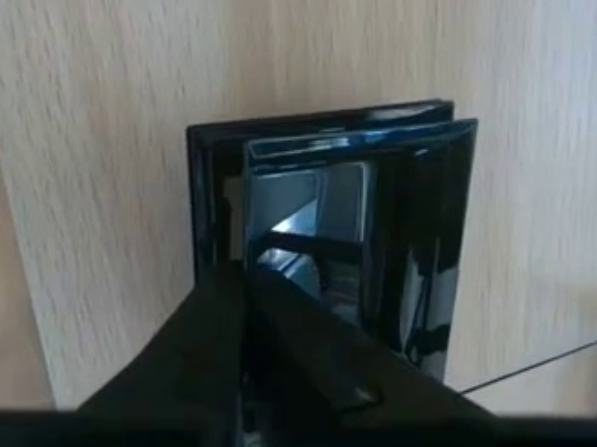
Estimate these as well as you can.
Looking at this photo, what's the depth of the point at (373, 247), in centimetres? Approximately 13.6 centimetres
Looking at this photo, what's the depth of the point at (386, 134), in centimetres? Approximately 13.1 centimetres
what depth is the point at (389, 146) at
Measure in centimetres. Approximately 13.1 centimetres
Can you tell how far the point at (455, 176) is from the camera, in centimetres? Approximately 14.2 centimetres
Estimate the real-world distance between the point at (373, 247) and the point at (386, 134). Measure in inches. Approximately 1.0 inches
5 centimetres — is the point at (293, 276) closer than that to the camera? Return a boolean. False
